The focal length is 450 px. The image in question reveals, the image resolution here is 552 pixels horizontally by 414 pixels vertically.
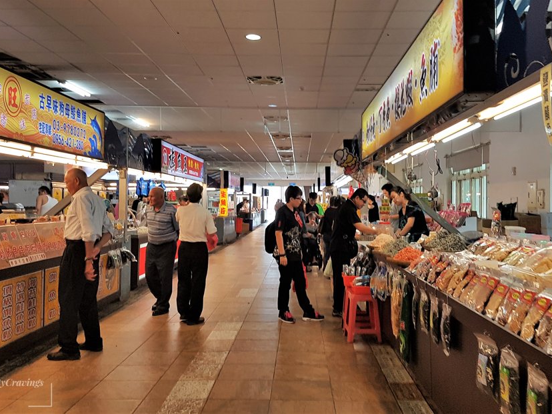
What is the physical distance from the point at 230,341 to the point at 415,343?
1.90 meters

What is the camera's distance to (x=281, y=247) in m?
5.10

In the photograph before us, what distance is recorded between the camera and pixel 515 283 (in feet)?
7.10

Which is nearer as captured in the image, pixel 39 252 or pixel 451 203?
pixel 39 252

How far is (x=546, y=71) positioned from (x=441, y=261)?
1492 millimetres

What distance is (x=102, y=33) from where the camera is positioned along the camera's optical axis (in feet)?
20.8

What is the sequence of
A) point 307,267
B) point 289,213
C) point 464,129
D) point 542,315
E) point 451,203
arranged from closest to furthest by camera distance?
point 542,315
point 464,129
point 289,213
point 307,267
point 451,203

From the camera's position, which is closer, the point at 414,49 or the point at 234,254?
the point at 414,49

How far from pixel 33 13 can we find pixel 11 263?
3.53 m

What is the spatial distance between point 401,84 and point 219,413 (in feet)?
11.1

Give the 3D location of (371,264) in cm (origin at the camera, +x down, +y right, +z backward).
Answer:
(62, 104, -493)

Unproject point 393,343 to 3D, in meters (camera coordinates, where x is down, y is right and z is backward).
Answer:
(1.33, 1.14, -4.40)

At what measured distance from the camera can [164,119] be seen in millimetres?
11525

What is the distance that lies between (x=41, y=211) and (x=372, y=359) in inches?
265

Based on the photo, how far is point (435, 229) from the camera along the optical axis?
705 centimetres

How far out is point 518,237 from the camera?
3.66 metres

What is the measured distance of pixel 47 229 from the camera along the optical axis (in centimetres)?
483

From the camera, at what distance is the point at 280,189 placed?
47073 mm

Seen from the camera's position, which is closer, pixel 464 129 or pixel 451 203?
pixel 464 129

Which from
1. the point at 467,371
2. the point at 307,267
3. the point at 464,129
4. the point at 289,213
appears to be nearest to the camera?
the point at 467,371

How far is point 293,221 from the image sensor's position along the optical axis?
526 cm

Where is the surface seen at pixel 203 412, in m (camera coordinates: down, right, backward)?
(1.37, -0.48, -3.02)

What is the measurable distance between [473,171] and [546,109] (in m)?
9.31
